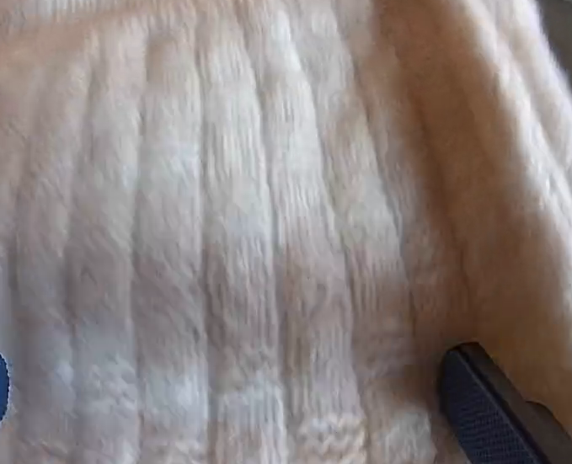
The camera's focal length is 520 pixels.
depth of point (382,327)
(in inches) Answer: About 4.4 inches
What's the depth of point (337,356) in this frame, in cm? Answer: About 10.9 centimeters
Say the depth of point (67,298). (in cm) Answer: About 11.0 centimeters
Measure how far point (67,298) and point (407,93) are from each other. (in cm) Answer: About 10.4 centimeters
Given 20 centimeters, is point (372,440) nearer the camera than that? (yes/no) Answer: Yes
